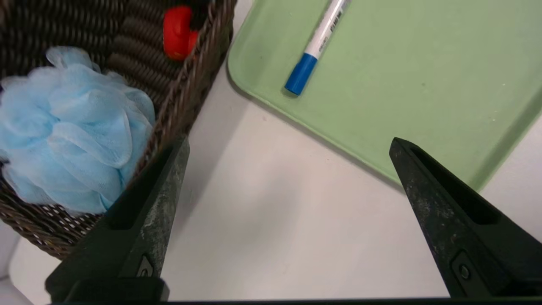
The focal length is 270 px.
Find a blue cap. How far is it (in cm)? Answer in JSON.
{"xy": [303, 68], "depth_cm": 25.7}
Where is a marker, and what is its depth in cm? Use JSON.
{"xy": [330, 24], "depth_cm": 25.0}
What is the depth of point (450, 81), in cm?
23.9
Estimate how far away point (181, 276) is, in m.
0.326
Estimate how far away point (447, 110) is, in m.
0.241
